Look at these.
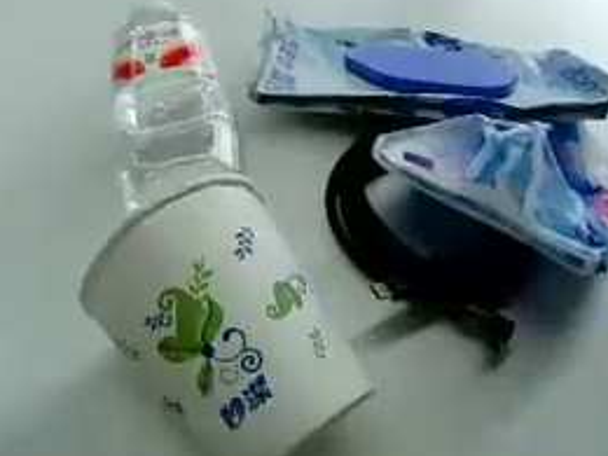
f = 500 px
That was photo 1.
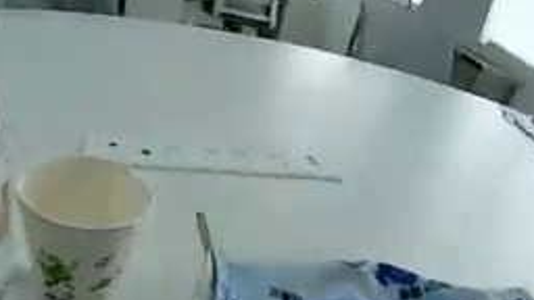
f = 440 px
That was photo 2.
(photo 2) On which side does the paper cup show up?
left
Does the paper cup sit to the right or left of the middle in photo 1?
left
